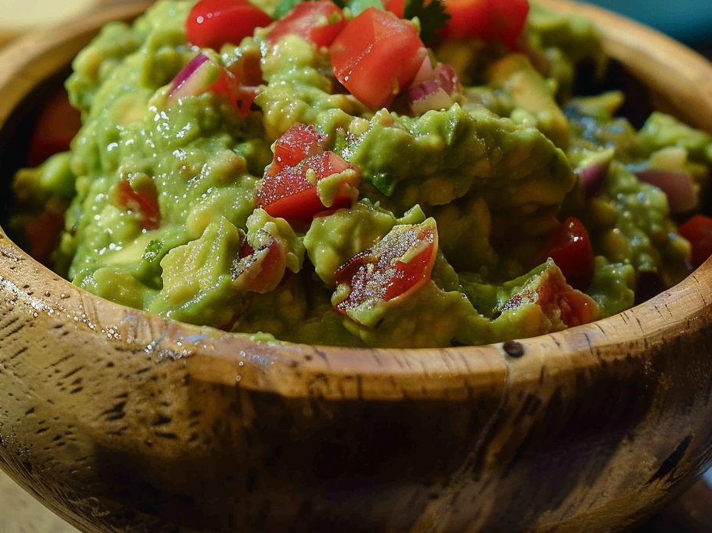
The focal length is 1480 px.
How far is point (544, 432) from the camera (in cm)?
22.7
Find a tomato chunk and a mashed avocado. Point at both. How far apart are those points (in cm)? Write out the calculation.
Tomato chunk: pixel (385, 271), depth ≈ 24.4 cm
Mashed avocado: pixel (365, 162), depth ≈ 25.5 cm
Difference across the image ≈ 1.9 cm
Depth difference = 25.5 − 24.4 = 1.1 cm
Distance = √(difference across the image² + depth difference²) = √(1.9² + 1.1²) = 2.2 cm
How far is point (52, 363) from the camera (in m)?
0.233
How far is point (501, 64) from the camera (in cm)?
29.0
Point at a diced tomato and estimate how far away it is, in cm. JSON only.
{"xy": [305, 190], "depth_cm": 25.2}
